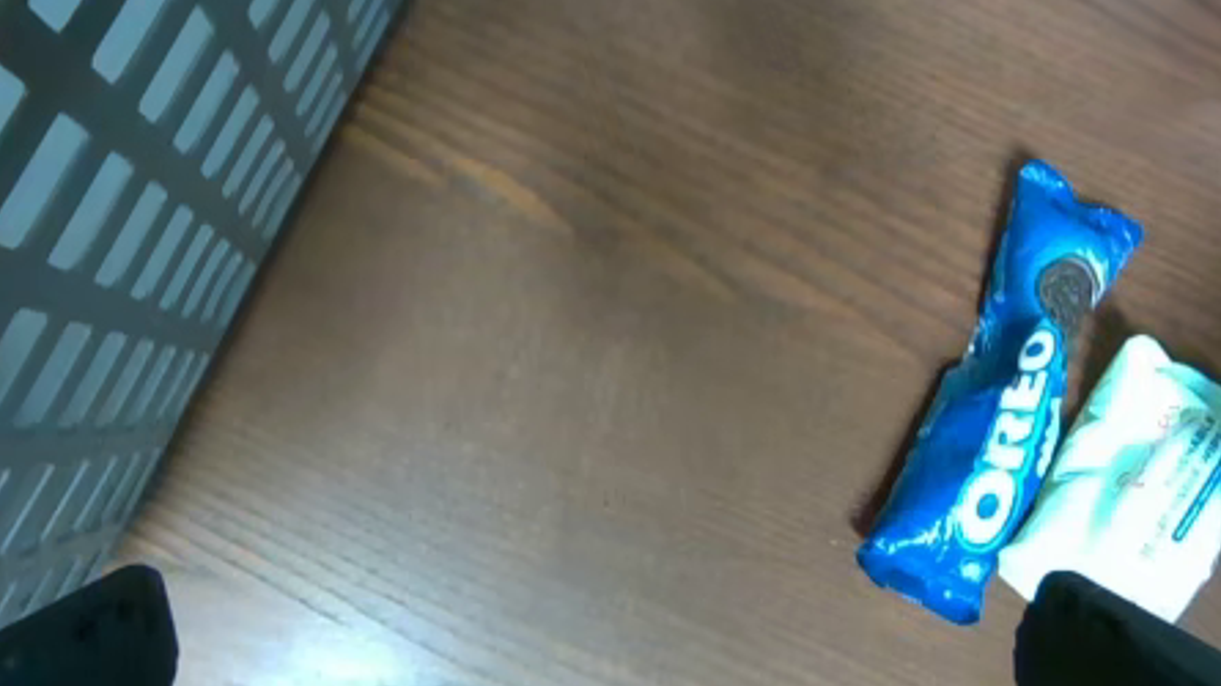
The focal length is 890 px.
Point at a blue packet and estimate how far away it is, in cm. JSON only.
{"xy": [989, 434], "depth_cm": 34.3}
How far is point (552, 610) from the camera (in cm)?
35.7
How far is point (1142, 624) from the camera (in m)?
0.079
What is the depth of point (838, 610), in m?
0.369
